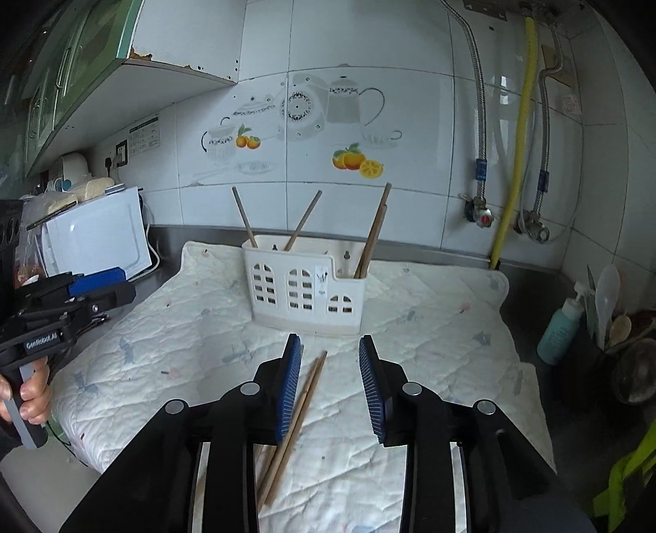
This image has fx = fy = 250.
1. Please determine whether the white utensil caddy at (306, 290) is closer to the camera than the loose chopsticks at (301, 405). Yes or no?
No.
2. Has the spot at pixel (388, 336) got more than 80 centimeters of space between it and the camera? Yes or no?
No.
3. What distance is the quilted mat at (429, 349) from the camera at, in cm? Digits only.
37.4
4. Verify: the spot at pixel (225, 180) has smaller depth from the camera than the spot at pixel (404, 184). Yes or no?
No.
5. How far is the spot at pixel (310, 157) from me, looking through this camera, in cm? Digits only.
46.4
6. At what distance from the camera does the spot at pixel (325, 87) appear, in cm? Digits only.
38.9
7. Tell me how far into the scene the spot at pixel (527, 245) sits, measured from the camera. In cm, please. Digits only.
40.7
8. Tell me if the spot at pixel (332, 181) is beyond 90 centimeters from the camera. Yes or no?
No.
